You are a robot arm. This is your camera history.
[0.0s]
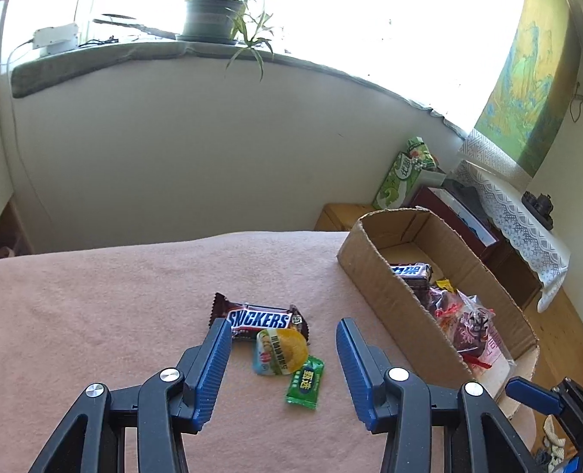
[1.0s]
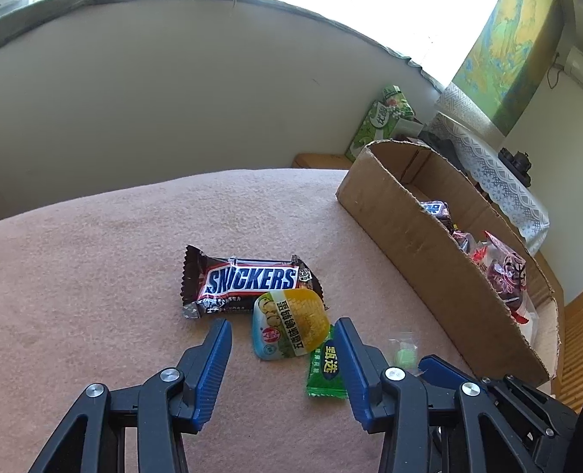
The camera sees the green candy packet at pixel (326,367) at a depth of 128 mm.
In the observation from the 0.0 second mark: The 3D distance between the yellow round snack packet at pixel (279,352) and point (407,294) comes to 116 mm.
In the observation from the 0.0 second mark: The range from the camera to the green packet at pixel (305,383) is 178 mm.
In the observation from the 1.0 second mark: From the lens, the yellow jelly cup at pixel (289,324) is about 127 mm away.
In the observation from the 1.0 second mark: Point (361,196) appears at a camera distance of 214 mm.
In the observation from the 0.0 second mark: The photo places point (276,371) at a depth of 183 mm.
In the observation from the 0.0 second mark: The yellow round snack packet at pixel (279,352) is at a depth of 183 mm.
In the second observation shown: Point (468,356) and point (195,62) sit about 621 mm from each other.
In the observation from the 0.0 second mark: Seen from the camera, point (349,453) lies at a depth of 144 mm.
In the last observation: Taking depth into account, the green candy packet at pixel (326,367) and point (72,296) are 148 mm apart.
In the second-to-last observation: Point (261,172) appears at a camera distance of 699 mm.
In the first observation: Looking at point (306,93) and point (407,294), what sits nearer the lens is point (407,294).
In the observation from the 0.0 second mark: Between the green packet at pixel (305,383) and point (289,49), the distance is 1309 mm.
